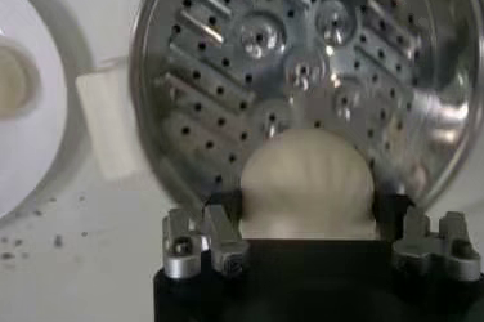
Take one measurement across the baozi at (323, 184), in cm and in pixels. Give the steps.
Real size ≈ 7.1 cm
Edges: (241, 183), (374, 185)
Apparent size = √((374 − 241)² + (185 − 183)²) = 133 px
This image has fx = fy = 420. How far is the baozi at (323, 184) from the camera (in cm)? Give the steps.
Distance from the camera = focal length × real size / apparent size = 420 × 7.1 / 133 = 22.4 cm
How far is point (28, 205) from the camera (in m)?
0.478
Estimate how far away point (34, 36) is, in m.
0.431
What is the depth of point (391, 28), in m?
0.405
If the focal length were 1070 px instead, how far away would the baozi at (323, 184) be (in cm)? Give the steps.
Distance from the camera = focal length × real size / apparent size = 1070 × 7.1 / 133 = 57.1 cm
